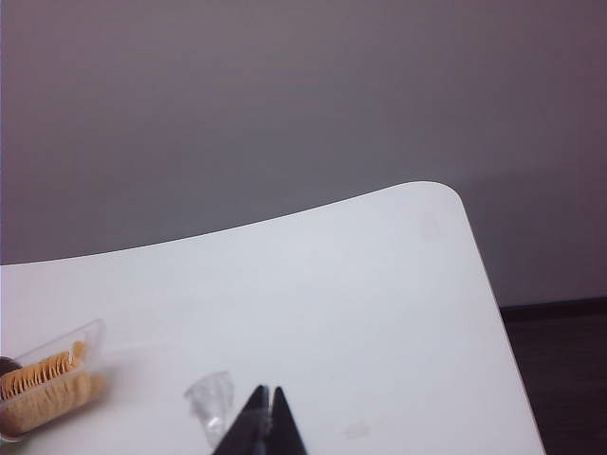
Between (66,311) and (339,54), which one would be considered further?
(339,54)

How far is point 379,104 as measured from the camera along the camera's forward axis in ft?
2.390

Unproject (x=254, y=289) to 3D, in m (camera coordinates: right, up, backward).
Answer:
(-0.053, -0.062, -0.421)

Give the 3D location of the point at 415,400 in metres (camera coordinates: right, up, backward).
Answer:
(0.072, -0.118, -0.292)

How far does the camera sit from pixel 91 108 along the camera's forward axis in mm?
780

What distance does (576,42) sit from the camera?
0.637m

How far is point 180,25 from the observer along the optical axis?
2.191 ft

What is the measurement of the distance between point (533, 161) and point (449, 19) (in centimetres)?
31.1

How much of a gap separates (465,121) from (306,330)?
531 mm

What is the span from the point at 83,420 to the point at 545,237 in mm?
885

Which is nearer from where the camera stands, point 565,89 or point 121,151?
point 565,89

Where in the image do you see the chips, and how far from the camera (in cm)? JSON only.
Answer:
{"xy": [38, 389], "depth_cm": 33.6}

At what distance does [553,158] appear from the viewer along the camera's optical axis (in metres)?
0.773

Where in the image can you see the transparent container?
(52, 374)

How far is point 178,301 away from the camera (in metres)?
0.438

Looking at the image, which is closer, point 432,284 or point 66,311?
point 432,284

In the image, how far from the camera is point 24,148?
0.854 m

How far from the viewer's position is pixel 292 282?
413mm

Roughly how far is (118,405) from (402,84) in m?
0.598
